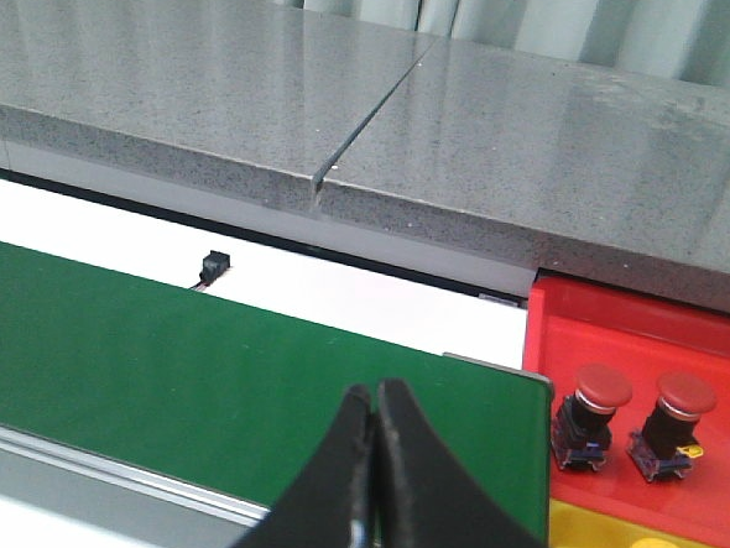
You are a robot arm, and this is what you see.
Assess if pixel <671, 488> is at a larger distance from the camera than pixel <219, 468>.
yes
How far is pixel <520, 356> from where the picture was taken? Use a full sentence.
In camera coordinates, pixel <520, 356> has a depth of 54.4 cm.
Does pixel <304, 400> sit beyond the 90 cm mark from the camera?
no
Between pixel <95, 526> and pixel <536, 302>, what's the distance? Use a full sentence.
Pixel <536, 302> lies at a distance from pixel <95, 526> of about 39.4 cm.
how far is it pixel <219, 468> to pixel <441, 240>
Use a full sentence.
Taking depth into account, pixel <219, 468> and pixel <441, 240> are 31.6 cm apart.
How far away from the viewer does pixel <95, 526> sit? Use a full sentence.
Measured from the camera, pixel <95, 526> is 38.1 cm away.
